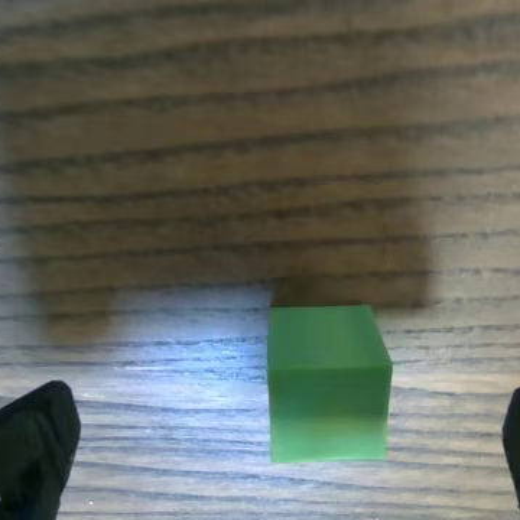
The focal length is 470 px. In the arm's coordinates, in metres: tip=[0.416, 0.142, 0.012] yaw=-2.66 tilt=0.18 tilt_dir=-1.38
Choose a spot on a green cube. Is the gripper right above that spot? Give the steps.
Green cube: pixel (330, 367)
Spot straight below the gripper: (289, 408)
Error right in the picture ≈ 0.008 m
Error up in the picture ≈ 0.009 m
Picture right, in the arm's axes = (cos(yaw), sin(yaw)) = (cos(-2.66), sin(-2.66)) = (-0.886, -0.463)
Picture up, in the arm's axes = (-sin(yaw), cos(yaw)) = (0.463, -0.886)
Move = error right × picture right + error up × picture up = 0.008 × (-0.886, -0.463) + 0.009 × (0.463, -0.886) = (-0.003, -0.012) m
New position = tip + move = (0.416, 0.142) + (-0.003, -0.012) = (0.413, 0.130) m
Distance to move = √((-0.003)² + (-0.012)²) = 0.012 m
Lined up (within 0.02 m)? 0.012 < 0.02, so yes
